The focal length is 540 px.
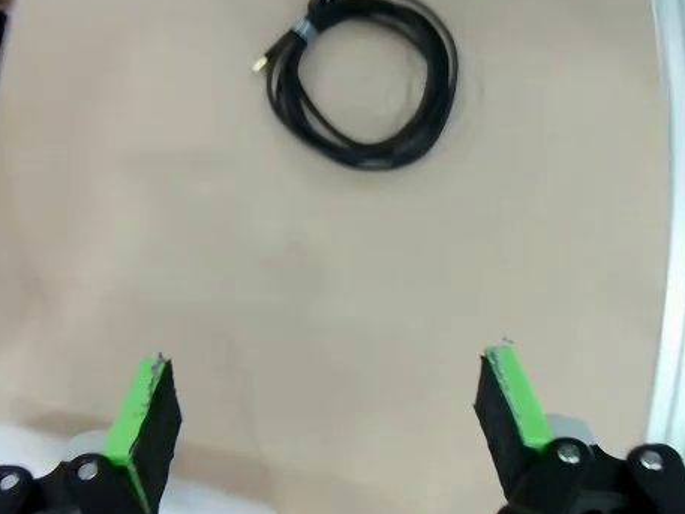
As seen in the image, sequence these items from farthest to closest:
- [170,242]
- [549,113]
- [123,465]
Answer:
[170,242] > [549,113] > [123,465]

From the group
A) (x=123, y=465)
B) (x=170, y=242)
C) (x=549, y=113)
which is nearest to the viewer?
(x=123, y=465)

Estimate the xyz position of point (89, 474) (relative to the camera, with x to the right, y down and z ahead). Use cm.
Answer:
(-4.9, 4.3, 9.2)

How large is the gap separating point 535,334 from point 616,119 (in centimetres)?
17.4

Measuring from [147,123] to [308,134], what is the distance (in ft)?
0.456

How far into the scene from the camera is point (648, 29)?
1.184 ft

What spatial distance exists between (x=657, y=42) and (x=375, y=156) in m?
0.250

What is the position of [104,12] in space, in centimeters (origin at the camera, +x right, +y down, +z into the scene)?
(-21.5, -21.9, 42.3)

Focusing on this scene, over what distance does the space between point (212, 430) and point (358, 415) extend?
0.119 metres

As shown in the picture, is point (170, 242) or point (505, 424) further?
point (170, 242)

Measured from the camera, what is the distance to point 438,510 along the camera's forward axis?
39.0cm

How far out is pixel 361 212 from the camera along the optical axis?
0.394 m

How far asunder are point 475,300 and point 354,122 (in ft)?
0.519

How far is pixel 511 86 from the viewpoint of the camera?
0.378 meters

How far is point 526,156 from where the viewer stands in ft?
1.239

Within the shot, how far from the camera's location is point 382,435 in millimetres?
395

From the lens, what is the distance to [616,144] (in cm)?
36.8

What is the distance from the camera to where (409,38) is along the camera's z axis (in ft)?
1.264

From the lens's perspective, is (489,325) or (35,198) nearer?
(489,325)

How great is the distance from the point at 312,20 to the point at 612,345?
333 millimetres

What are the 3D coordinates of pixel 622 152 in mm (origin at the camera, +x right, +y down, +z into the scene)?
(212, -77, 367)

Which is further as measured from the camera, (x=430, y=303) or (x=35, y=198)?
(x=35, y=198)

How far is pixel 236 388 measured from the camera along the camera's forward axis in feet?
1.344
